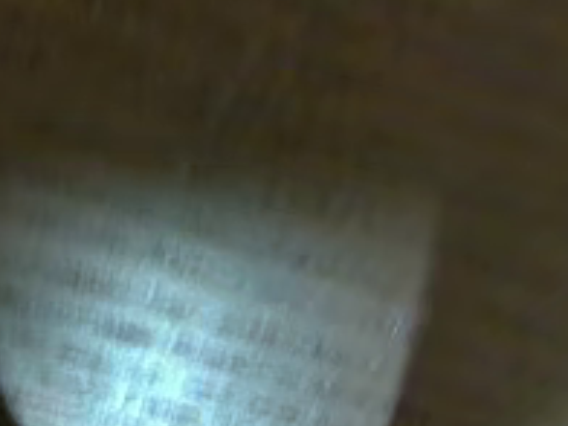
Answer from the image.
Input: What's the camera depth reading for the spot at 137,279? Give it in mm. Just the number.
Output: 79
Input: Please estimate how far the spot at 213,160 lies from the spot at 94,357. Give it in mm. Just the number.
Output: 22
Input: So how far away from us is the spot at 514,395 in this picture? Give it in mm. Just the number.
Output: 90
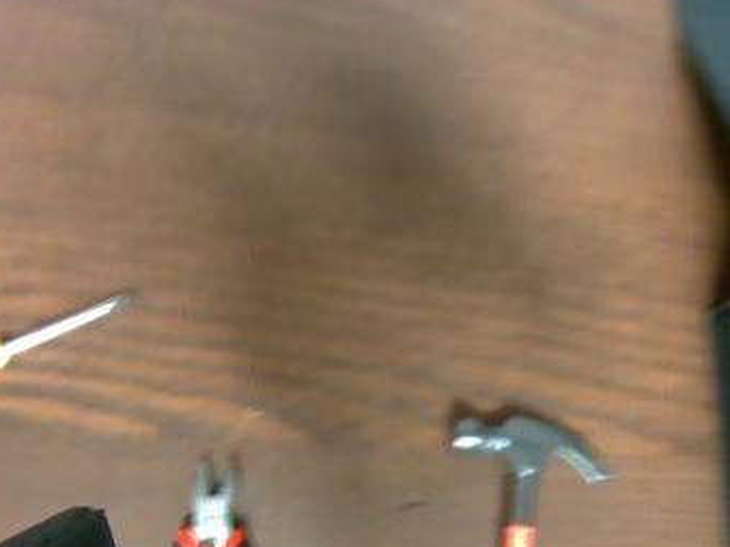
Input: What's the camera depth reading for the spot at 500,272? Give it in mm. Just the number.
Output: 319
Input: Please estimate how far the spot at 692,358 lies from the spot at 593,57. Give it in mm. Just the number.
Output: 164
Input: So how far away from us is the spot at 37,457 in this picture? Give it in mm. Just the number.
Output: 285
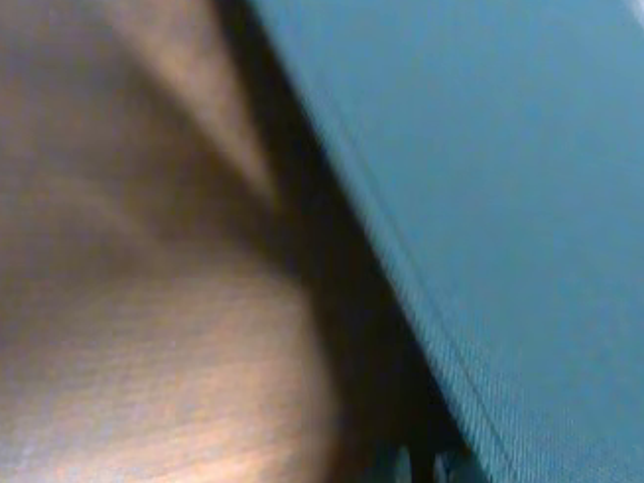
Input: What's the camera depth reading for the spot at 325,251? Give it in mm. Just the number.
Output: 155
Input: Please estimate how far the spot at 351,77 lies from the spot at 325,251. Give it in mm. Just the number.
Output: 42
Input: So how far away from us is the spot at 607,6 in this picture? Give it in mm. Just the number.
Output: 241
